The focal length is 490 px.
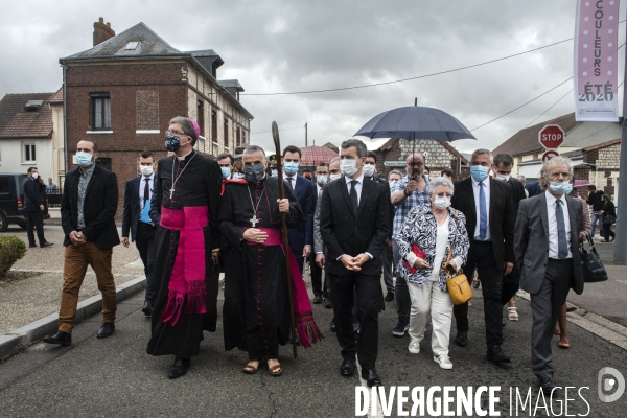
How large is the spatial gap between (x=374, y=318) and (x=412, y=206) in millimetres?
2027

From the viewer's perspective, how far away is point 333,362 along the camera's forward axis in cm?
464

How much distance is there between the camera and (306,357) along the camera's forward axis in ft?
15.5

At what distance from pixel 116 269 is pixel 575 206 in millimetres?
7971

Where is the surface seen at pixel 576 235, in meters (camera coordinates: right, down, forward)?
(2.30, 0.23, 4.27)

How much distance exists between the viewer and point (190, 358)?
179 inches

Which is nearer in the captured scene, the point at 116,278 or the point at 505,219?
the point at 505,219

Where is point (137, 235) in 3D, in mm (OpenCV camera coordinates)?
(-2275, 344, 6312)

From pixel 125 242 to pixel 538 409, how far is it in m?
4.87

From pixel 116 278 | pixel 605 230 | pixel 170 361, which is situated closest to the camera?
pixel 170 361

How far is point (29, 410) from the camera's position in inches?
140

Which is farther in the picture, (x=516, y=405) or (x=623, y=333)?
(x=623, y=333)

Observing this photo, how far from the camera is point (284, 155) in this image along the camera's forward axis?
6.74 metres

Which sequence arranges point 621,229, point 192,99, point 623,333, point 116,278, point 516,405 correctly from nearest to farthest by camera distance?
point 516,405 < point 623,333 < point 116,278 < point 621,229 < point 192,99

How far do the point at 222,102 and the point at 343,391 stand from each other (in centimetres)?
2966

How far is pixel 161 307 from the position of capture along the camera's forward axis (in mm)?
4398

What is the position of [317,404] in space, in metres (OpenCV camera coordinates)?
(0.03, 1.47, 3.66)

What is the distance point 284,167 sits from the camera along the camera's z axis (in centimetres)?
651

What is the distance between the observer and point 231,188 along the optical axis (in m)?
4.49

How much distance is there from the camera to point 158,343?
435 cm

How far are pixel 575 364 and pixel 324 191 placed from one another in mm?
2920

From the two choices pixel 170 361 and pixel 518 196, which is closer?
pixel 170 361

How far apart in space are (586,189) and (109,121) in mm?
22942
